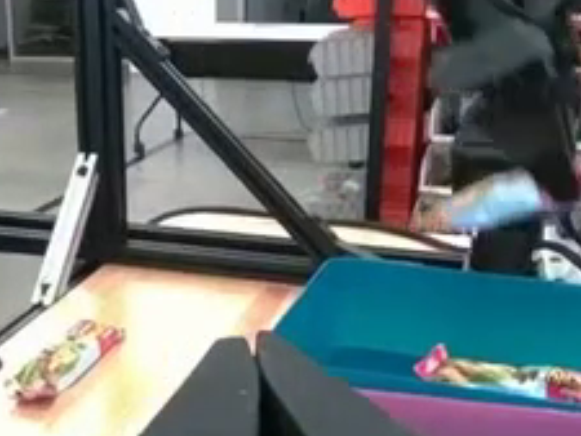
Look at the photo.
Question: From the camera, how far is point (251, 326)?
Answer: 65.6 cm

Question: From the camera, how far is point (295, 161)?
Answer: 350.6 cm

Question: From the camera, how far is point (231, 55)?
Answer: 389.2 cm

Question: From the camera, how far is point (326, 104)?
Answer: 283.2 cm

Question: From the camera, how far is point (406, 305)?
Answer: 61.0 cm

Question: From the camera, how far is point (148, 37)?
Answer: 74.3 cm

